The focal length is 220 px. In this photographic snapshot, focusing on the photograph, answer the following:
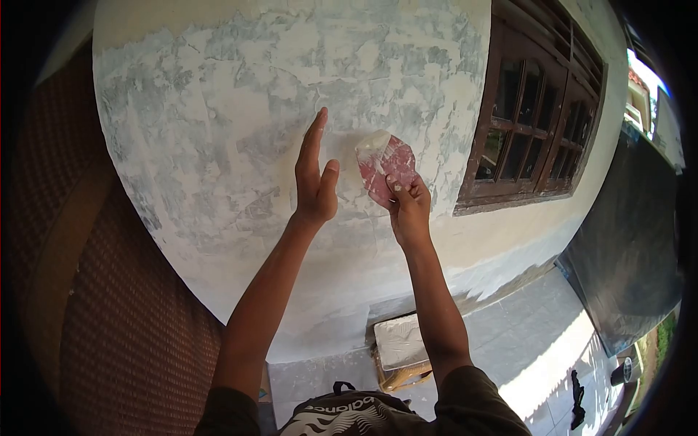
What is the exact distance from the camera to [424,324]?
35.4 centimetres

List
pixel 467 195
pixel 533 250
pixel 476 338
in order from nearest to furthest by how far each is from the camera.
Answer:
pixel 467 195
pixel 533 250
pixel 476 338

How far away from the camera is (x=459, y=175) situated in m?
0.565

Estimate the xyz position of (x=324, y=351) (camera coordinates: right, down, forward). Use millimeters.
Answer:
(-161, 857, 1309)

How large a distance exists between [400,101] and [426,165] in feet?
0.610

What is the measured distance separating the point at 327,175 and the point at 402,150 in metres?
0.161

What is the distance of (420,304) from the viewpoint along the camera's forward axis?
1.183ft

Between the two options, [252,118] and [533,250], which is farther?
[533,250]

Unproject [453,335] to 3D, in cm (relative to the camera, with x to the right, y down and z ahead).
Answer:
(18.4, 19.6, 32.3)

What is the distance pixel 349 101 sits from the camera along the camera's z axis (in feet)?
1.245

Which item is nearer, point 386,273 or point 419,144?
point 419,144

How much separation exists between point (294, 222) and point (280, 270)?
0.073 metres

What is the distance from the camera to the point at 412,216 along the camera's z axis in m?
0.330

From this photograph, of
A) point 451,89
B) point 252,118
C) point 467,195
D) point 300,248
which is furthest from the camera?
point 467,195

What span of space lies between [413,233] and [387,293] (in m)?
0.657

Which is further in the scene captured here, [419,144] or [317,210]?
[419,144]

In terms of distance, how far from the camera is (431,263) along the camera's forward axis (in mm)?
339

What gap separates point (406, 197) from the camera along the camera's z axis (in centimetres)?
33.0

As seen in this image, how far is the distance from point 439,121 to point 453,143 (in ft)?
0.251

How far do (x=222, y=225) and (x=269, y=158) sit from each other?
0.727 ft

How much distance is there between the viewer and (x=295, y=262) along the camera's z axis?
31.9 cm

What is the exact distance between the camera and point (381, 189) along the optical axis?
357 mm

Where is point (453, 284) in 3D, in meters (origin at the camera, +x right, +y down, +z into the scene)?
(0.540, 0.313, 1.026)
